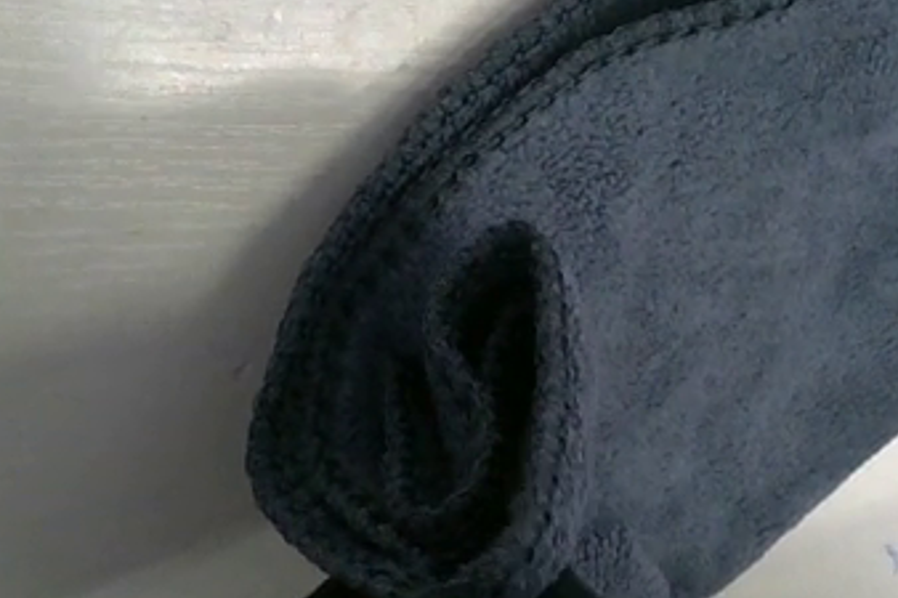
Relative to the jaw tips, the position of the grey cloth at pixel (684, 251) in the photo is higher.
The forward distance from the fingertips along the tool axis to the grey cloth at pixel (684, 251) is 3.4 cm.
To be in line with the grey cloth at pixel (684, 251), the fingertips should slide 3.2 cm right.
